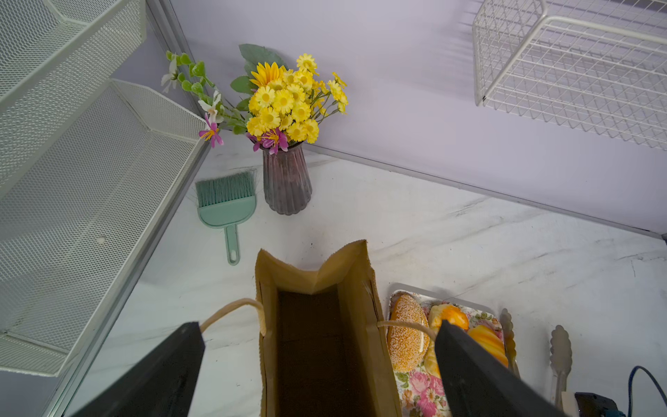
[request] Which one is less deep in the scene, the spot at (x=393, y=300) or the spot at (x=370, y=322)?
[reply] spot at (x=370, y=322)
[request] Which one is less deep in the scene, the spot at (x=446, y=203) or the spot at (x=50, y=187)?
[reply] spot at (x=50, y=187)
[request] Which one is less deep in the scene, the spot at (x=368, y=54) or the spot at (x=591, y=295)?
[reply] spot at (x=368, y=54)
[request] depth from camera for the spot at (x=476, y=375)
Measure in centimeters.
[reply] 7.3
